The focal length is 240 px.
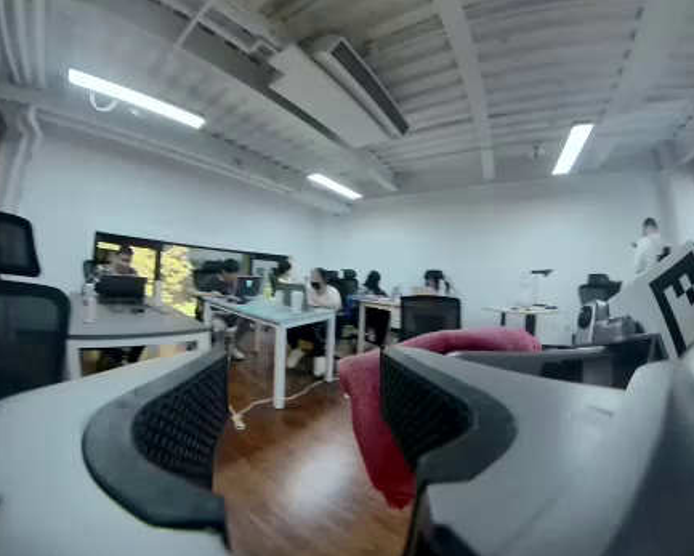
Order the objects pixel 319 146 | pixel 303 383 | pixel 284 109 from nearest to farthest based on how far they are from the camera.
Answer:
pixel 284 109, pixel 303 383, pixel 319 146

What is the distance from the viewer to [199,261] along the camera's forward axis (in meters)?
3.321

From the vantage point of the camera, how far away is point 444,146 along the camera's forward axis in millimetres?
3072

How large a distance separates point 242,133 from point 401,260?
10.926 ft

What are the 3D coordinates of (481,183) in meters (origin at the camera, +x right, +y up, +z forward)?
(2.225, 1.441, 3.580)

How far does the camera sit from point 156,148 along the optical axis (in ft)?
6.575

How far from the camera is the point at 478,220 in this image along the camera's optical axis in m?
3.736

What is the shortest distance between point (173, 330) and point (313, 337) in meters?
1.566

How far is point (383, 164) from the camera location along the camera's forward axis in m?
3.749

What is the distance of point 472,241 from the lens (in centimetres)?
380.0

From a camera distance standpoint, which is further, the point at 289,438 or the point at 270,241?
the point at 270,241

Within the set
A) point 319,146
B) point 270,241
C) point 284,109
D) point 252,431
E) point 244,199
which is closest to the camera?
point 252,431

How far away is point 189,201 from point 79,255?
65.12 inches

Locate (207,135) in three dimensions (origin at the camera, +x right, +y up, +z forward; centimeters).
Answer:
(-180.9, 185.9, 249.3)

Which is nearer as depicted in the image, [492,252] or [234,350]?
[234,350]

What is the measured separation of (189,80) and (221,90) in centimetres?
35.0

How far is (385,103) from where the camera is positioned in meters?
1.896

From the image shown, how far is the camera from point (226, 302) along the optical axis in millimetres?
2243

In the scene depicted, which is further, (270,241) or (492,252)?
(270,241)

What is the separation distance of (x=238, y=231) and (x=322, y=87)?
2.762 metres

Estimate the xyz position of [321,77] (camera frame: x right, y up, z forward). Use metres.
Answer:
(-0.149, 1.565, 1.507)

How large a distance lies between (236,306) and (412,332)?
1556mm

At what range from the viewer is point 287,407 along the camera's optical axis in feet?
6.325
